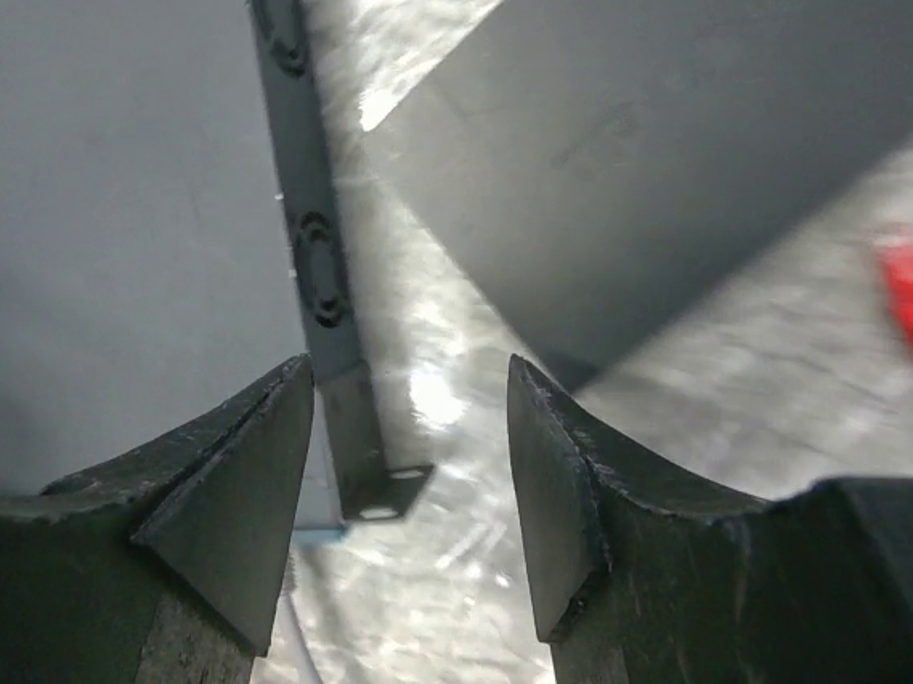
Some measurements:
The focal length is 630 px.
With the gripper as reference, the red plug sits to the right.
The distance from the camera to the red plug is 178 mm.
